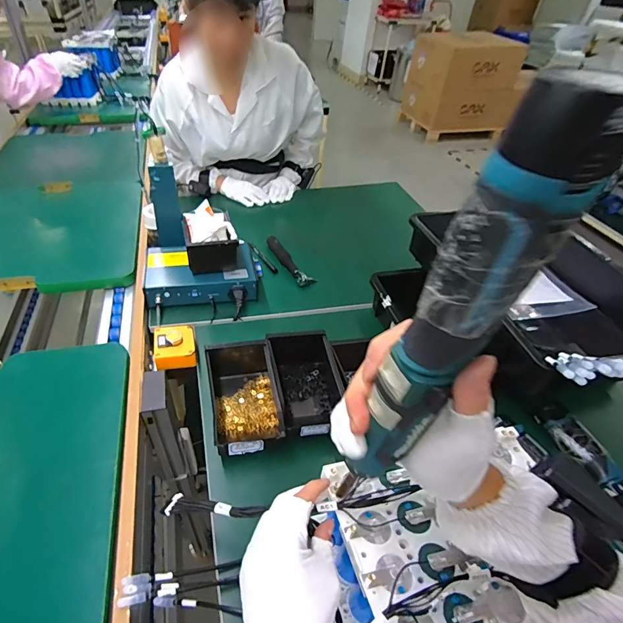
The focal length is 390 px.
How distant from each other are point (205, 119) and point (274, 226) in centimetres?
33.4

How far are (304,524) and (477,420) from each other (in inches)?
7.19

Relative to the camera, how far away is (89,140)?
1.551 m

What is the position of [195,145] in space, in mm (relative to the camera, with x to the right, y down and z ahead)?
(-340, -465, 1134)

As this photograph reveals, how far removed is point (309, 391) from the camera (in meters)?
0.661

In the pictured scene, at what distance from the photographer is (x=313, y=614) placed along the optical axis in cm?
28.2

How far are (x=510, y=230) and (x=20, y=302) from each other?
1.567 metres

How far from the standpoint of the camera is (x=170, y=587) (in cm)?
39.0

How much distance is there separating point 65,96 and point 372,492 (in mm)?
1950

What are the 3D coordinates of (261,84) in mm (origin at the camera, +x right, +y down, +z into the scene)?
(-142, -581, 1073)

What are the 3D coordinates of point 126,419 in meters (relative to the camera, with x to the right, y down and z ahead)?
(-0.278, 0.162, 0.538)

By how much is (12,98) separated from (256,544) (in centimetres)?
174.6

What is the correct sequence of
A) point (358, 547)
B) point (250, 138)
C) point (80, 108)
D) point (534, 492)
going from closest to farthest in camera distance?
1. point (534, 492)
2. point (358, 547)
3. point (250, 138)
4. point (80, 108)

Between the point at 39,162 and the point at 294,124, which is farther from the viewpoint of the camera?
the point at 39,162

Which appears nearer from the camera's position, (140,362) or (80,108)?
(140,362)

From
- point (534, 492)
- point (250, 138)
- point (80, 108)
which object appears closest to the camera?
point (534, 492)

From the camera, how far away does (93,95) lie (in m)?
1.683

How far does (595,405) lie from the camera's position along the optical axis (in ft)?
2.287

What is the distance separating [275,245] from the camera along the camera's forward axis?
989 mm

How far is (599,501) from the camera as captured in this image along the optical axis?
1.012 feet

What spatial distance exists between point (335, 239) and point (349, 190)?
182 mm

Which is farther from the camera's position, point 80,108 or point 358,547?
point 80,108

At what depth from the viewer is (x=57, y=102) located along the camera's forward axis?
1634 millimetres
